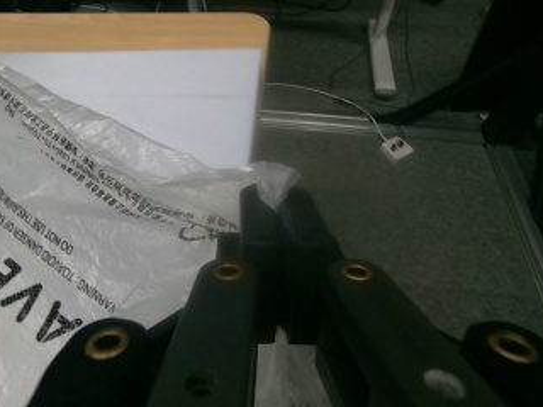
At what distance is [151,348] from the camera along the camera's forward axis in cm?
6.1

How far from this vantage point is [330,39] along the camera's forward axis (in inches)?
57.28

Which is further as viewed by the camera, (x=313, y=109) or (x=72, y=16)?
(x=313, y=109)

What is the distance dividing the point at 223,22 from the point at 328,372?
0.977 feet

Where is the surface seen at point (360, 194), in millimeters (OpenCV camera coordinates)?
(239, -25, 1024)

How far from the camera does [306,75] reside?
1319 millimetres

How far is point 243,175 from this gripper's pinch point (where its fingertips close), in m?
0.043

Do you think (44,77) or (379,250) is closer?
(44,77)

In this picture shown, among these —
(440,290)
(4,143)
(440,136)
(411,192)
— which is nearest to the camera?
(4,143)

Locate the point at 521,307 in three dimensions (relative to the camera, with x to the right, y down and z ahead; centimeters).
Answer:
(54.9, 23.1, 85.5)

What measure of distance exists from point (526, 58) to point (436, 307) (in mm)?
617

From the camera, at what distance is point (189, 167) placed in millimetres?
163

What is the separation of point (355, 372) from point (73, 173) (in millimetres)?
148

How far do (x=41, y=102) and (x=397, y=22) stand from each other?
64.32 inches

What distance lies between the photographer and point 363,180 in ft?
3.448

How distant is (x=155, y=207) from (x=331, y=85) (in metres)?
1.238

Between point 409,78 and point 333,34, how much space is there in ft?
1.216

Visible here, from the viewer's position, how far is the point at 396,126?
1.181 meters

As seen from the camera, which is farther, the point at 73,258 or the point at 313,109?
the point at 313,109

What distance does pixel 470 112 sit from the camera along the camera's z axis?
122.8 cm

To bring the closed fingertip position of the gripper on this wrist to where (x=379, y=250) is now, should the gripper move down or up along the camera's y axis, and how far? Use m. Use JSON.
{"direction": "down", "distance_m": 0.106}

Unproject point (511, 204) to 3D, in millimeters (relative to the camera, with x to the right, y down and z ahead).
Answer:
(622, 3, 1009)

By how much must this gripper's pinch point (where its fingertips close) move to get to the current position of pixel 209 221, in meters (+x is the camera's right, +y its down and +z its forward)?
(-0.024, -0.002, 0.028)

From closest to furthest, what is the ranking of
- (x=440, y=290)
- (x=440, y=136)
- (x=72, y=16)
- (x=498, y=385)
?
(x=498, y=385) → (x=72, y=16) → (x=440, y=290) → (x=440, y=136)

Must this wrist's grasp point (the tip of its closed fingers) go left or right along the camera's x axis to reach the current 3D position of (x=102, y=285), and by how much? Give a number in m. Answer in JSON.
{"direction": "left", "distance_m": 0.060}

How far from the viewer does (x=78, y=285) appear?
0.421 ft

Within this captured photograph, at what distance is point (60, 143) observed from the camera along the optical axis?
169mm
